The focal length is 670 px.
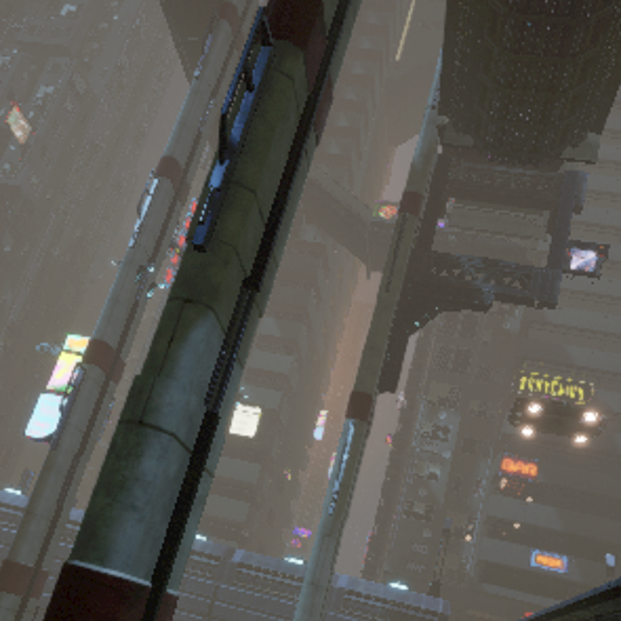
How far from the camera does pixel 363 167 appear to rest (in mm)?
67872

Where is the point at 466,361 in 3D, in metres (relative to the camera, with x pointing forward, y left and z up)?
(50.64, -11.71, -4.08)

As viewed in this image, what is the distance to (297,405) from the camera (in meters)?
57.3

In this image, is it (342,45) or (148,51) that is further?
(148,51)

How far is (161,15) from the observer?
86469mm

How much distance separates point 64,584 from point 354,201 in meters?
45.7

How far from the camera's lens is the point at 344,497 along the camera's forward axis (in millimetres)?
22891

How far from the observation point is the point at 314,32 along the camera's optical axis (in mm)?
11267

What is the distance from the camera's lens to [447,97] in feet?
87.8

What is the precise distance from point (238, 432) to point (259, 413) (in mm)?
2169

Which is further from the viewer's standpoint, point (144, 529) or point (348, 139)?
point (348, 139)

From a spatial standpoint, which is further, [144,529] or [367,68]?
[367,68]

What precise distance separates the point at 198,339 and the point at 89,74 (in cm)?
7307

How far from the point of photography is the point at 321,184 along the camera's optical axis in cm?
5234

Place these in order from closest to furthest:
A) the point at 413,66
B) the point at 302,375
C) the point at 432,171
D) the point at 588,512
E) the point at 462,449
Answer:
1. the point at 432,171
2. the point at 588,512
3. the point at 462,449
4. the point at 302,375
5. the point at 413,66

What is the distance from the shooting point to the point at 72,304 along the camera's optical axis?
235 ft

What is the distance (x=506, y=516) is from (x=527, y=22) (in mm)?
31501

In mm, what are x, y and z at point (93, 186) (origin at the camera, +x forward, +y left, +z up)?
(75594, 22944, 12361)

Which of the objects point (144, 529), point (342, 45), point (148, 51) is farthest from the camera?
point (148, 51)

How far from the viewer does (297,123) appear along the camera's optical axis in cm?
1122

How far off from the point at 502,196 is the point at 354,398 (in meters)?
13.4

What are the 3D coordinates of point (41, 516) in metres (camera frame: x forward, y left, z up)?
(23.81, 9.90, -7.62)

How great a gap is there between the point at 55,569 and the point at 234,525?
1551cm
